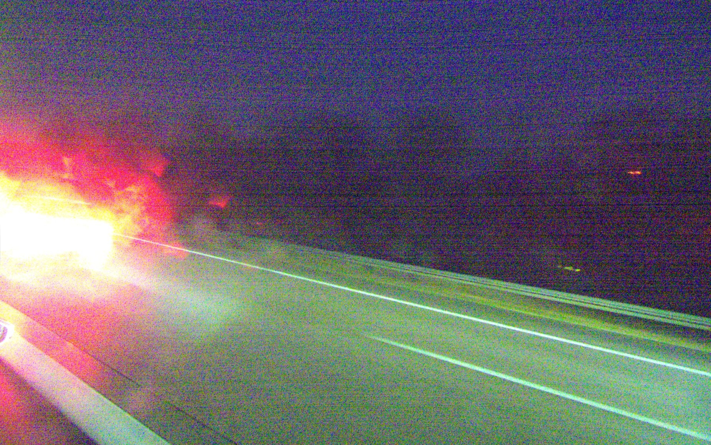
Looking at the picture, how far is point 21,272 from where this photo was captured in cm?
604

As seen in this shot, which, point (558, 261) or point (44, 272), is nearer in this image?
point (44, 272)

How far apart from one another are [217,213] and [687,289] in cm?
2848

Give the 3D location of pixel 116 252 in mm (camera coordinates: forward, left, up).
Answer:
(6725, 4425, -354)

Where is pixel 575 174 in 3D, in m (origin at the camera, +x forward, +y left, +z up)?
(16.99, -10.16, 2.57)

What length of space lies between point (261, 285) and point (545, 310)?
820 cm

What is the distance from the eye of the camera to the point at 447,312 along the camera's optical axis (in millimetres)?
9011

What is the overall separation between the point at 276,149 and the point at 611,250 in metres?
21.9

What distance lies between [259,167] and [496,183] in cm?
1754

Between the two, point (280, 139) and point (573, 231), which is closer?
point (573, 231)

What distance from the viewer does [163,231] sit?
22.5 meters

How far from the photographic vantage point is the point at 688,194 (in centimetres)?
1474

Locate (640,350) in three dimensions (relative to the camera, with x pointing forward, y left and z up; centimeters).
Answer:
(774, -600, -241)

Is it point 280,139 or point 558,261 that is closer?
point 558,261

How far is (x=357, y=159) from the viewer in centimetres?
2701

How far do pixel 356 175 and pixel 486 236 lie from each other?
9.23 m

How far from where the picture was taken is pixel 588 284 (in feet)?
52.9

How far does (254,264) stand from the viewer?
13.2 m

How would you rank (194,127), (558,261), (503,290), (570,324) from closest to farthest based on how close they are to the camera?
(570,324), (503,290), (558,261), (194,127)

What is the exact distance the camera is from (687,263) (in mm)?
14629

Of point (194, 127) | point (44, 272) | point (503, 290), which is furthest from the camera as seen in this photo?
point (194, 127)

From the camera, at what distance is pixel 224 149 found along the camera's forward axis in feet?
102

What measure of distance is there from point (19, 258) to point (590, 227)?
62.2 ft
